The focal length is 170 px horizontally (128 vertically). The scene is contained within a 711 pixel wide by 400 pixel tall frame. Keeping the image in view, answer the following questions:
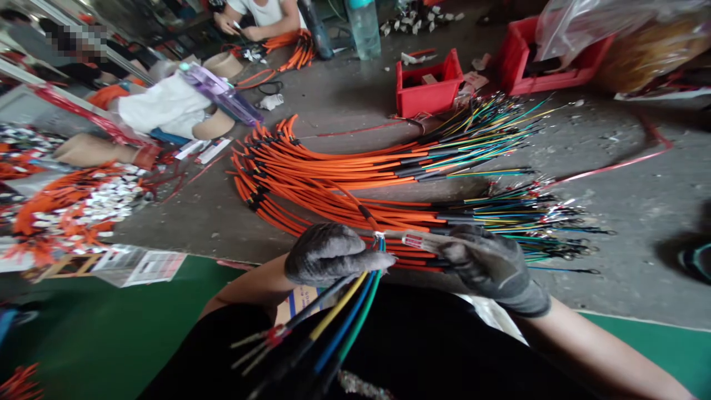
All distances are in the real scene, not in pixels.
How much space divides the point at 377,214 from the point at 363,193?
11.3cm

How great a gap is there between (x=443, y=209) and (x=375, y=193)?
16.8 cm

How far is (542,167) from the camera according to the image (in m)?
0.387

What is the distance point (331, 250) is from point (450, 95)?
606 mm

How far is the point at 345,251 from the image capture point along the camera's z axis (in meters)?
0.143

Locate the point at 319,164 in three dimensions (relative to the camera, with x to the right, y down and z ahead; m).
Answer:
(-0.097, -0.141, 0.503)

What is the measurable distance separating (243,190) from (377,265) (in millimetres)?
587

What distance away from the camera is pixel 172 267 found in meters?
1.497

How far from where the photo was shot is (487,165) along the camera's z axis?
0.422m

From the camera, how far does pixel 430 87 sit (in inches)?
17.52

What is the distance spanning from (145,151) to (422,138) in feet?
4.299

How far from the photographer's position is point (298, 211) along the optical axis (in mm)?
508

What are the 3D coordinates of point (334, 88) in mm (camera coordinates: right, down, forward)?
(-76, -618, 720)

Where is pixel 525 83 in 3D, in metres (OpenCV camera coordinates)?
(0.428, -0.387, 0.432)

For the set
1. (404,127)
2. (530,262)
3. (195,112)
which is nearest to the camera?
(530,262)

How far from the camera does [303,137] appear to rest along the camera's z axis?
0.646 metres

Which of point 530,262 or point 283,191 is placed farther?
point 283,191

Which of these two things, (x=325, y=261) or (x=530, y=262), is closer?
(x=325, y=261)

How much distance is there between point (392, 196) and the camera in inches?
17.79

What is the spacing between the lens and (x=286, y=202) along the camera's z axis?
528 millimetres

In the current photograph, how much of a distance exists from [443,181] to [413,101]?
0.317 meters

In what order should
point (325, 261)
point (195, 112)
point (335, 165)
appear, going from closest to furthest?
point (325, 261) → point (335, 165) → point (195, 112)
